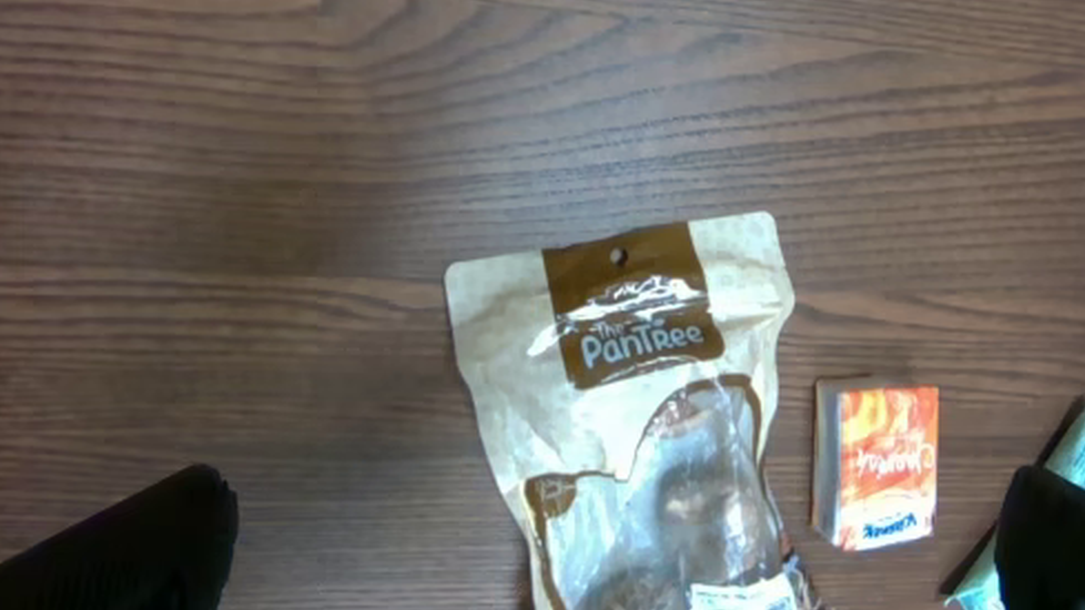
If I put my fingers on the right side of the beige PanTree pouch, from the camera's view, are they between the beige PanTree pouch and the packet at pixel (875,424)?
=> Yes.
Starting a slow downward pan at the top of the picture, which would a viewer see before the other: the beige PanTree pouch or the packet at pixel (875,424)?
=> The beige PanTree pouch.
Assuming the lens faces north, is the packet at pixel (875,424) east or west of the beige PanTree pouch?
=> East.
